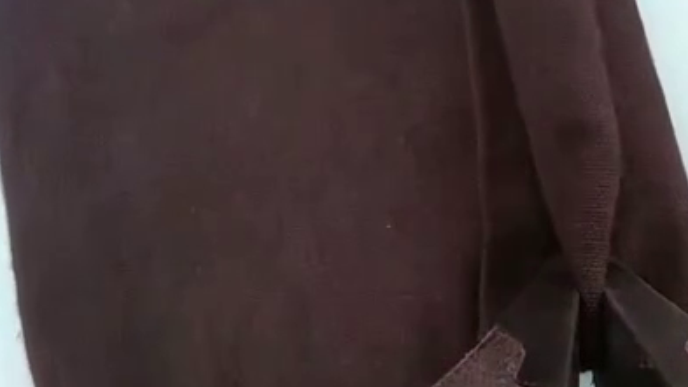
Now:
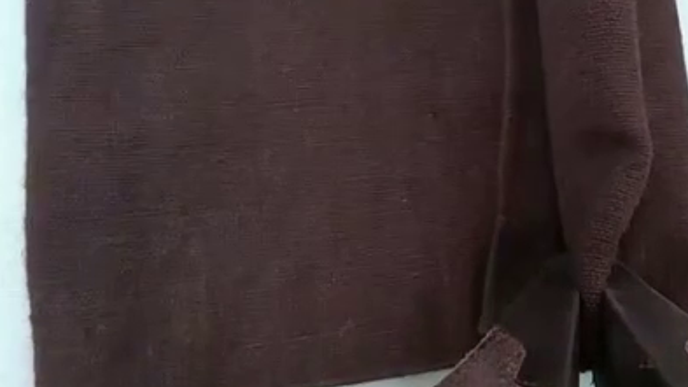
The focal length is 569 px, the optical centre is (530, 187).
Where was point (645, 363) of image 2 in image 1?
on the gripper
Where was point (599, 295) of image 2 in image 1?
on the gripper
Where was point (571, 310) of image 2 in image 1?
on the gripper
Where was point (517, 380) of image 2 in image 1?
on the gripper
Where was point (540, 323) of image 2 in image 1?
on the gripper
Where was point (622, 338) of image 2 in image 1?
on the gripper
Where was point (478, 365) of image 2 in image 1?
on the gripper
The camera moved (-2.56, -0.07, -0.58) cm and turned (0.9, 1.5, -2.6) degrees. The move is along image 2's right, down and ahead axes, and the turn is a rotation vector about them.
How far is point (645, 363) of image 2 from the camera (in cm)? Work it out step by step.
In image 1: it moves with the camera, so can't triangulate
Depth by eye ≈ 6.8 cm
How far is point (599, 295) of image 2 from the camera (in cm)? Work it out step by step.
In image 1: it moves with the camera, so can't triangulate
Depth by eye ≈ 8.9 cm
